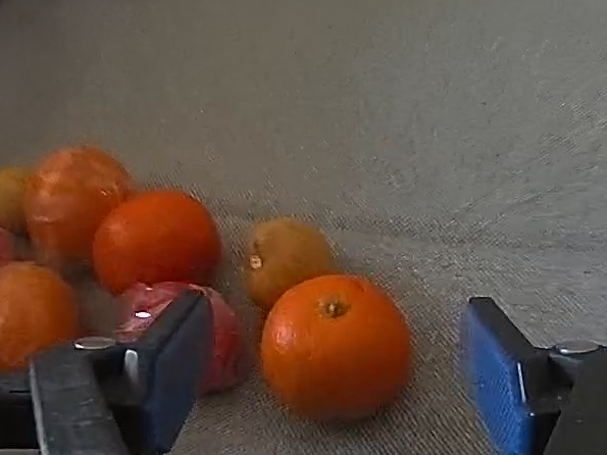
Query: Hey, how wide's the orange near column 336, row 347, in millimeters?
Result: 37 millimeters.
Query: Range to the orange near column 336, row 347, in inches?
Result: 7.1 inches.
